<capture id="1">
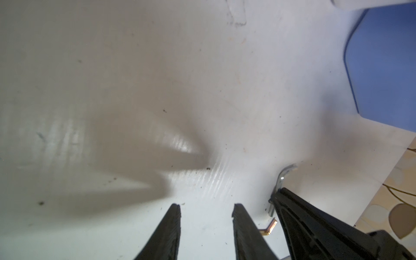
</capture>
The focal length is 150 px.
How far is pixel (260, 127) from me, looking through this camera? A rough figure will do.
12 cm.

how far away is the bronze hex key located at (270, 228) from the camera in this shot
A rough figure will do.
20 cm.

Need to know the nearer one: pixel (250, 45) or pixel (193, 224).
Pixel (250, 45).

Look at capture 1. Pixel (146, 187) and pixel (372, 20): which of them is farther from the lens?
Pixel (372, 20).

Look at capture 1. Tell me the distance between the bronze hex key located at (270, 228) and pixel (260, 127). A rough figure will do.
15 cm.

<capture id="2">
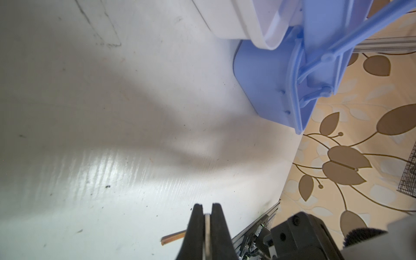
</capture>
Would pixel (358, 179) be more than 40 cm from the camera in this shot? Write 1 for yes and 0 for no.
1

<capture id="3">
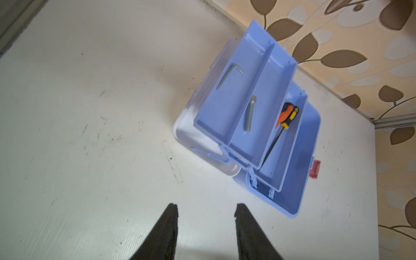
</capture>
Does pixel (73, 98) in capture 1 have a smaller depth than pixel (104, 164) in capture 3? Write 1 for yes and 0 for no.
1

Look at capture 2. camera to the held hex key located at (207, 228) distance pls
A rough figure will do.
7 cm.

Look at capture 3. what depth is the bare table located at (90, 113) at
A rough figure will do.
27 cm.

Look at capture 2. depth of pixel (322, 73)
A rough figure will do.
13 cm.

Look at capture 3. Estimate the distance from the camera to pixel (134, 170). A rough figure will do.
28 cm.

